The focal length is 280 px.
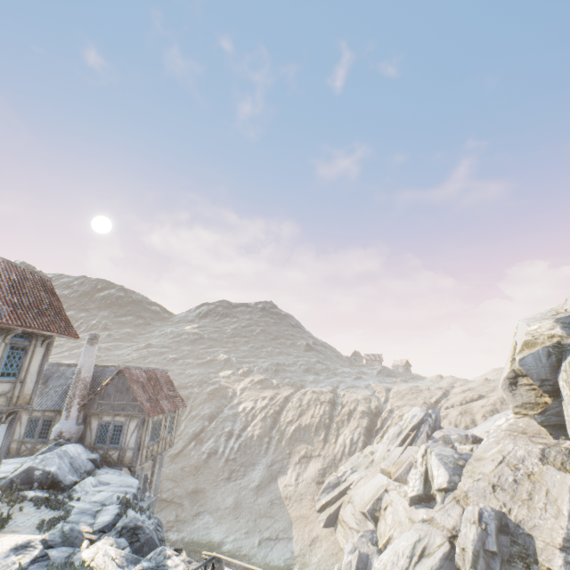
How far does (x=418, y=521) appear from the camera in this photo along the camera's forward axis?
887 inches

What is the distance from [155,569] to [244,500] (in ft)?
99.5

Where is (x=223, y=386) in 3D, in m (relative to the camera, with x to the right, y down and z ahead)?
(-13.34, 21.97, 61.41)

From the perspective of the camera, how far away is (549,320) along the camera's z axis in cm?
2145

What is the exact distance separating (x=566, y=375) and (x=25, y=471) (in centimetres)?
3229

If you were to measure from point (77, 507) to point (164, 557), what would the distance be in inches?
214

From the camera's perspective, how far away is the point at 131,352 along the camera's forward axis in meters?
78.9

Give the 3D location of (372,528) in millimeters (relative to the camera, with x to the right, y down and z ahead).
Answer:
(7580, 21047, 24625)

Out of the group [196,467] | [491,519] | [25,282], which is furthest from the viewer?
[196,467]

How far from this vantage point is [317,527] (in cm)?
2855

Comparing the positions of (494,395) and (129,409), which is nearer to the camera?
(129,409)

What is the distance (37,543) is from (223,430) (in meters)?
40.5

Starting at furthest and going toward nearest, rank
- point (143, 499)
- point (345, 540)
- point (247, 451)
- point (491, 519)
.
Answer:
point (247, 451) > point (345, 540) > point (143, 499) > point (491, 519)

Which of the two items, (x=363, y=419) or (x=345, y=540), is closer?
(x=345, y=540)

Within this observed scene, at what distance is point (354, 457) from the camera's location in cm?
3841

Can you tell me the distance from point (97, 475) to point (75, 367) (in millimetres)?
9705

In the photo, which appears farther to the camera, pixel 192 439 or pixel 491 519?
pixel 192 439

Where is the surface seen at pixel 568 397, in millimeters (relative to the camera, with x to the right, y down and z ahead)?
(18367, 7295, 18453)

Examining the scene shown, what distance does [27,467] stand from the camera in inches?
550

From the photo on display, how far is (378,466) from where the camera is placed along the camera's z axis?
31.5m

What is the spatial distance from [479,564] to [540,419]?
35.3 feet

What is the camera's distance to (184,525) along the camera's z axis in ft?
95.4

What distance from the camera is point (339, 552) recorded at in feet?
82.6
